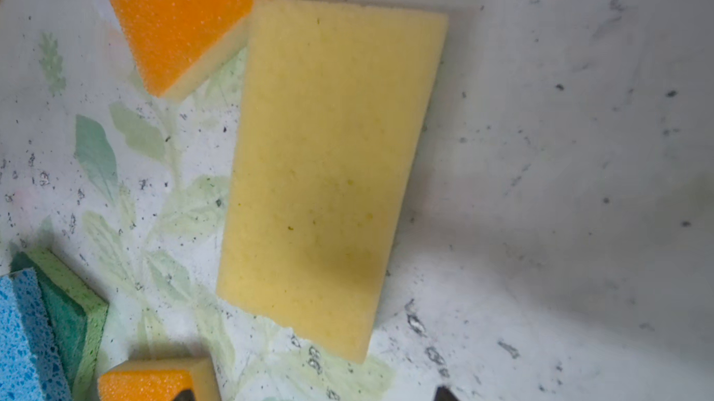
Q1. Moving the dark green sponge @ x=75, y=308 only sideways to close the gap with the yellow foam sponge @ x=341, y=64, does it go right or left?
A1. Right.

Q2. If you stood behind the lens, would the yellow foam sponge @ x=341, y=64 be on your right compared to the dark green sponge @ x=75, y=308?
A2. Yes.

